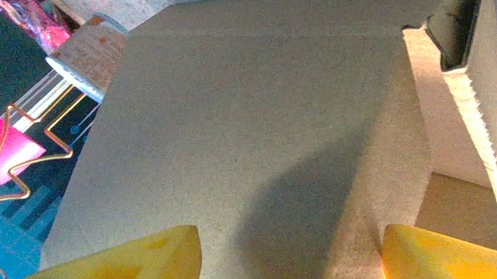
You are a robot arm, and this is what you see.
end effector aim correction toward the cardboard located at (x=261, y=119):
Left 0.4 in, then up 0.8 in
fingers to the cardboard located at (x=261, y=119) forward along the approach axis:
1.3 in
TCP lateral offset to the small can:
Left 7.3 in
depth of the small can:
12.7 in
